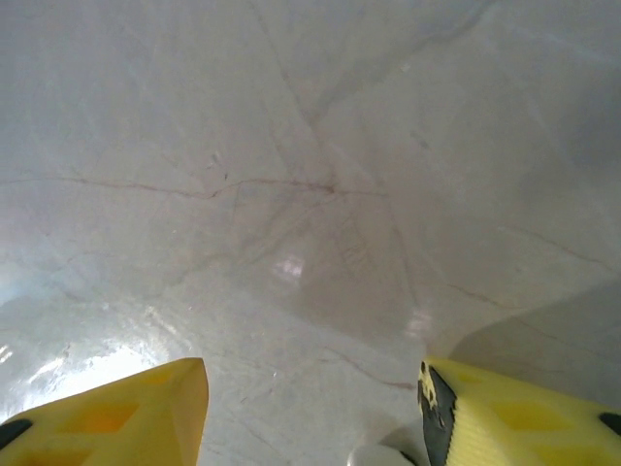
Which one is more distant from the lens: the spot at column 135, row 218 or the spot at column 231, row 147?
The spot at column 135, row 218.
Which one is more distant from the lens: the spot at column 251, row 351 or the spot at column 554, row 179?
The spot at column 251, row 351.
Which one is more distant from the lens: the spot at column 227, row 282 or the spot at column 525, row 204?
The spot at column 227, row 282.
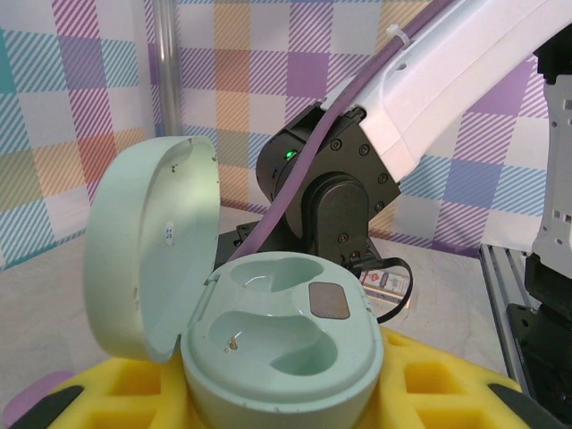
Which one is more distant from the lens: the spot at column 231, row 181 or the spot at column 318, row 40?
The spot at column 231, row 181.
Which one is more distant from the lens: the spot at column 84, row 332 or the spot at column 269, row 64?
The spot at column 269, row 64.
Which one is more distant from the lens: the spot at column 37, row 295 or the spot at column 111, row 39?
The spot at column 111, row 39.
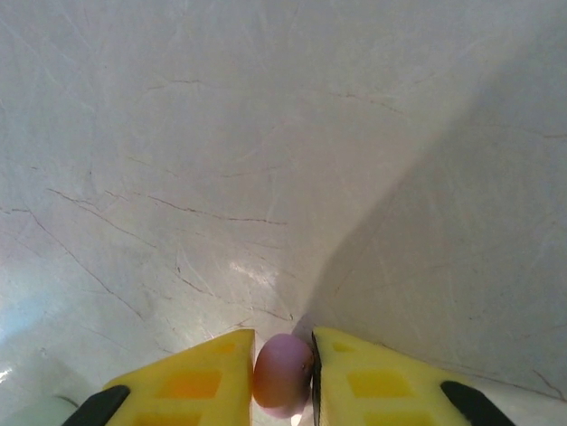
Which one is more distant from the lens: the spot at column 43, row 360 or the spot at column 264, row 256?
The spot at column 43, row 360.
